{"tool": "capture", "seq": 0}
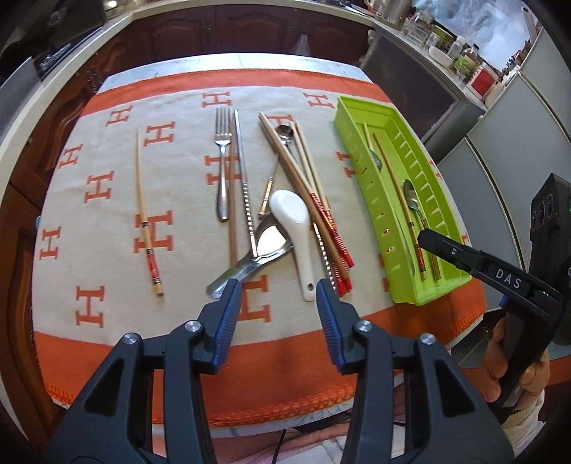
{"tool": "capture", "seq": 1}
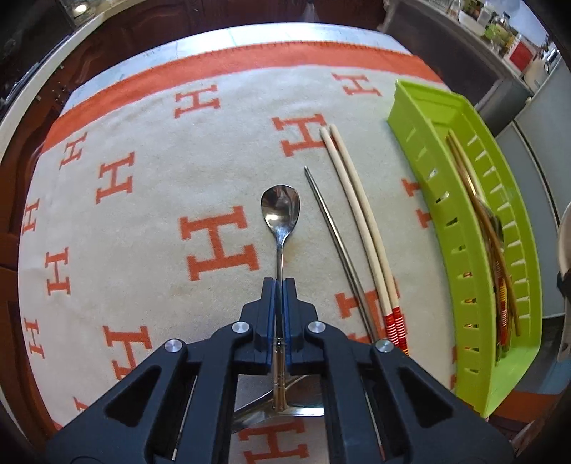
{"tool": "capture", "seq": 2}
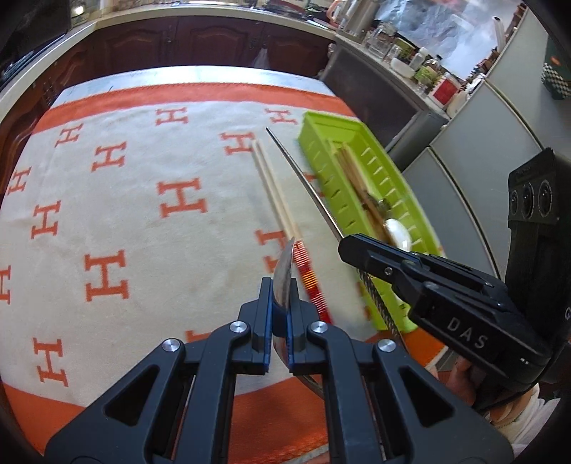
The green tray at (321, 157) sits 258 mm from the camera.
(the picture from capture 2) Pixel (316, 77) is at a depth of 947 mm.
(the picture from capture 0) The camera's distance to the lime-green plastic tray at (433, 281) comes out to 226 mm.
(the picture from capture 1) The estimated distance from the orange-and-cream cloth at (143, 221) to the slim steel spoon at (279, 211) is 101 mm.
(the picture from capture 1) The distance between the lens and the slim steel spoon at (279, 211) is 139 mm.
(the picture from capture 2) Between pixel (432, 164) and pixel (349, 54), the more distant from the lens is pixel (349, 54).
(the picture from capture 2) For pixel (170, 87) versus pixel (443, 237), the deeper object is pixel (443, 237).
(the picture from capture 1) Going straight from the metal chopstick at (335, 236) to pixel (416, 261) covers 67 mm.
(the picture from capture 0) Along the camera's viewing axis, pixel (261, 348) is 174 mm out.
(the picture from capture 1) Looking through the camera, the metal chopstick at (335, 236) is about 141 mm away.
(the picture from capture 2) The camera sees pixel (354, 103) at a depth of 794 mm.
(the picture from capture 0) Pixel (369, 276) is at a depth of 219 mm.
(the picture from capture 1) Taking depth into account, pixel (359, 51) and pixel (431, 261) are 296 mm apart.
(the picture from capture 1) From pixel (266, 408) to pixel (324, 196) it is 150 mm.
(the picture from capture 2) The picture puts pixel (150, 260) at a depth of 165 mm.
